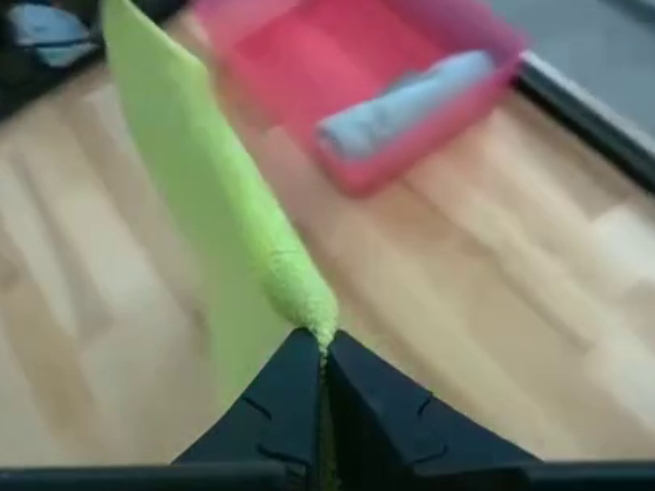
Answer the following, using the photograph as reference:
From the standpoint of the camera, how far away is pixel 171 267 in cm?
44.9

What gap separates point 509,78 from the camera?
1.529ft

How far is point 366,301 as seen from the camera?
17.02 inches

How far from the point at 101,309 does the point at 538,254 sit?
0.369 metres

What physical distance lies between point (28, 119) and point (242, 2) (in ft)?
0.845

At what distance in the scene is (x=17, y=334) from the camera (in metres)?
0.428

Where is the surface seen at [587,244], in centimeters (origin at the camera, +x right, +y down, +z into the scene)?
(21.1, 0.0, 44.5)

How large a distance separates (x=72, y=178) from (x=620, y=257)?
19.31 inches

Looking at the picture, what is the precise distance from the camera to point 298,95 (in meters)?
0.524

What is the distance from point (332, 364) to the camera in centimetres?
8.9

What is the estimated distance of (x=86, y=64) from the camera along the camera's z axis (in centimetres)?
56.3

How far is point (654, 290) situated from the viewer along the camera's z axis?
16.70 inches

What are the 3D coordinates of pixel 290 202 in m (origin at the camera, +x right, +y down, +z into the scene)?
(-0.035, -0.038, 0.475)

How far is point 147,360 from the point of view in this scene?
1.369 ft

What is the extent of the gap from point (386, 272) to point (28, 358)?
310 millimetres

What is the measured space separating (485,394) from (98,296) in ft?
1.070

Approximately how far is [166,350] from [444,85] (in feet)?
1.050

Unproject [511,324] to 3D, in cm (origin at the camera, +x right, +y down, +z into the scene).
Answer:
(14.2, 6.2, 41.8)
